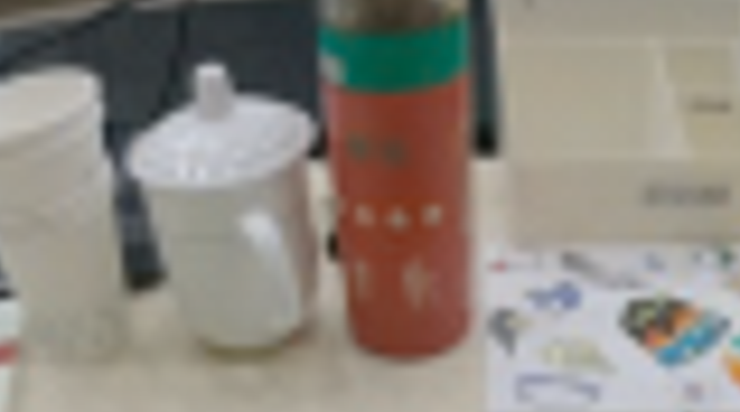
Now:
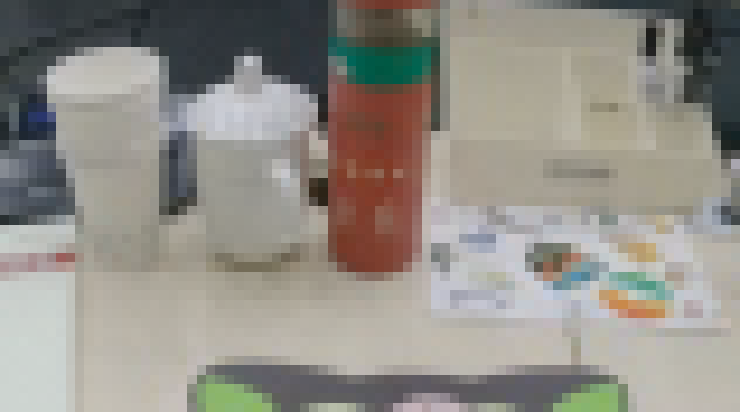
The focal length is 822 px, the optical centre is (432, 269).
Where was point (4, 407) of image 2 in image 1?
out of view
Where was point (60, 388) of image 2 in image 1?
out of view
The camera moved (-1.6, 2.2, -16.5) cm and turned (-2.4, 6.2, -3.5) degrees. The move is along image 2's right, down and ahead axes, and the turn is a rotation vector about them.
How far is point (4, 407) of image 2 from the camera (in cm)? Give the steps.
Same point in image 1: out of view, so can't triangulate
Estimated depth: about 42.0 cm
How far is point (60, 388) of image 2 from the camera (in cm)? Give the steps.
Same point in image 1: out of view, so can't triangulate
Estimated depth: about 43.7 cm
